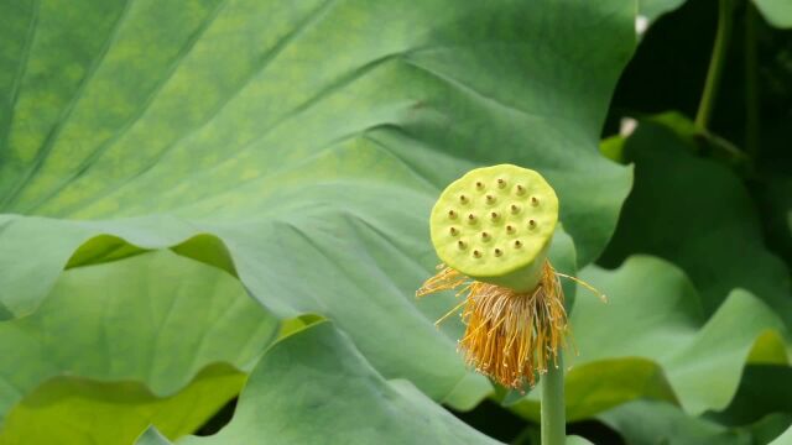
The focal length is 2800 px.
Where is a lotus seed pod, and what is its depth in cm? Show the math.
Location: (496, 225)
Edge pixels: (431, 233), (557, 219)
Apparent size = sqrt((557 - 431)**2 + (233 - 219)**2) = 127 px
Actual size ~ 5.0 cm
Distance = focal length * actual size / apparent size = 2800 * 5.0 / 127 = 110.2 cm
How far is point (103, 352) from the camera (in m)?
1.55
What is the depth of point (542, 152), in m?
1.57
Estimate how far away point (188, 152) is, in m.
1.52
